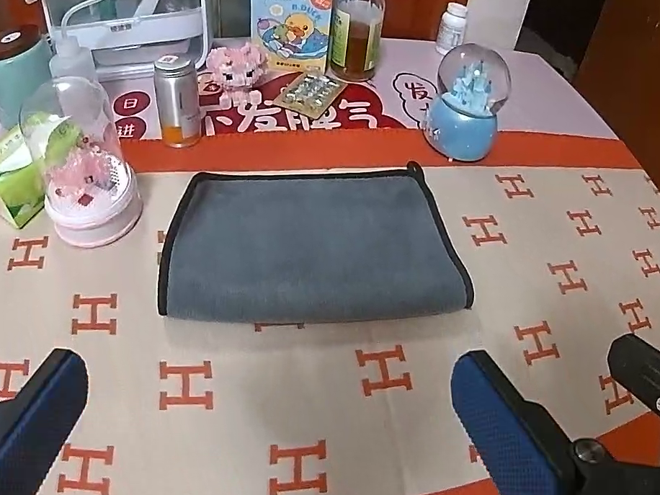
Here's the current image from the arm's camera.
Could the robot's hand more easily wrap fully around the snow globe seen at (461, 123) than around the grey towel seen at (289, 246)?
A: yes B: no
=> A
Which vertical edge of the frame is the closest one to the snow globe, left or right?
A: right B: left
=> A
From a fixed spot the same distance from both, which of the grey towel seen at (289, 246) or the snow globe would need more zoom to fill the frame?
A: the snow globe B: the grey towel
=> A
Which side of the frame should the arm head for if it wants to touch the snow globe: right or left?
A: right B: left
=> A
